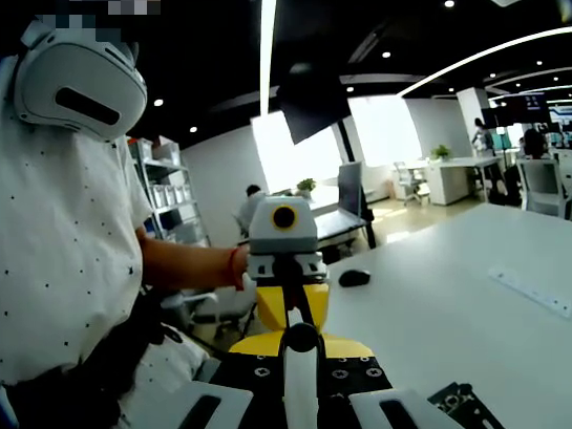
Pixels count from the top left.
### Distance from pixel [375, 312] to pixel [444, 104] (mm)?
roughly 6739 millimetres

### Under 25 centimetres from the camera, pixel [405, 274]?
no

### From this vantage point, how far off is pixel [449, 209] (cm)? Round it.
roughly 303 centimetres

